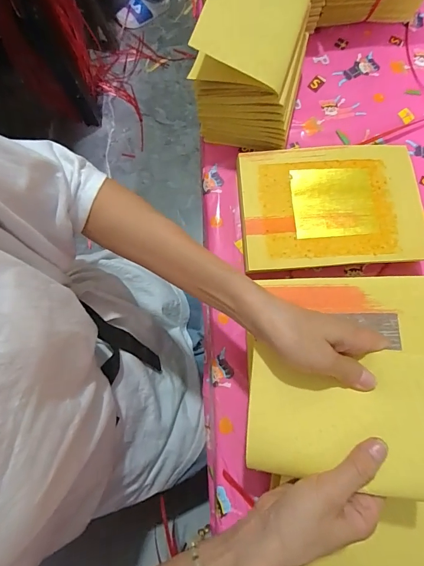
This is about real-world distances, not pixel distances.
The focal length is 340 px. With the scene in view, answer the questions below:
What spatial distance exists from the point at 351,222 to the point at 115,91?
1.259m

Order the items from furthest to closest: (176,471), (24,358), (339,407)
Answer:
(176,471) → (339,407) → (24,358)

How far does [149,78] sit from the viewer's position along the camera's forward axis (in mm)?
1347

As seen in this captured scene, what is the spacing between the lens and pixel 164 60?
1.320 metres

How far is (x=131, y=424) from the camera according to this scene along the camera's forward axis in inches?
18.62

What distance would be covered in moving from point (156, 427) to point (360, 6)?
0.678 m

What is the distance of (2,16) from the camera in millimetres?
949

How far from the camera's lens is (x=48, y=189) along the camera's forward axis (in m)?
0.295

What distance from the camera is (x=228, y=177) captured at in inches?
18.27

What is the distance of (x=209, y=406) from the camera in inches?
18.46

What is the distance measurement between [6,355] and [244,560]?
22.4 cm

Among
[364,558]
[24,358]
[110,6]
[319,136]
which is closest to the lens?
[24,358]

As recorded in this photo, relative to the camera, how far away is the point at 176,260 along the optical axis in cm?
31.3

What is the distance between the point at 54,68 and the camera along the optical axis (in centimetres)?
107.5

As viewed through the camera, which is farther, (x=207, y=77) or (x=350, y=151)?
(x=350, y=151)

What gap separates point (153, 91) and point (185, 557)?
152.3 cm

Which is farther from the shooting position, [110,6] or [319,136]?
[110,6]

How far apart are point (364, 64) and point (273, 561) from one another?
60.3 cm

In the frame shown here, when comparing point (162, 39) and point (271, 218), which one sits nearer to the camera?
point (271, 218)

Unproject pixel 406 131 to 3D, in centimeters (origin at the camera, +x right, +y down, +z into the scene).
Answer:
(28.2, -22.2, 46.2)

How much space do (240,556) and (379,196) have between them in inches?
15.47

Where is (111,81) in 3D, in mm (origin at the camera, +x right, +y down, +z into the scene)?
(-399, -819, 1317)

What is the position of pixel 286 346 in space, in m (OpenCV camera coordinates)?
(0.061, 0.047, 0.279)
